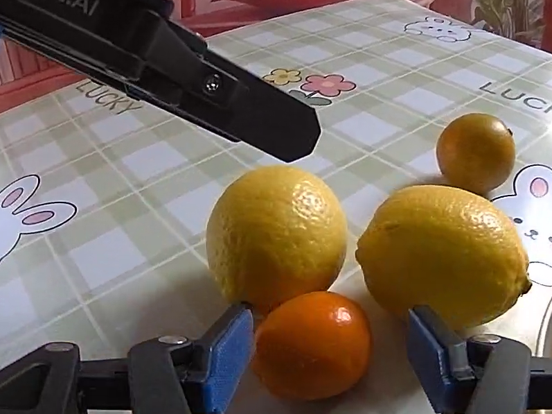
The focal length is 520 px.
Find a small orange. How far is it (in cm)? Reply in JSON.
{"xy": [312, 349], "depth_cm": 16.1}
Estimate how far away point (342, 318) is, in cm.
16.8
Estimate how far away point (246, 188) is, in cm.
19.7
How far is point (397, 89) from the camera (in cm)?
38.9
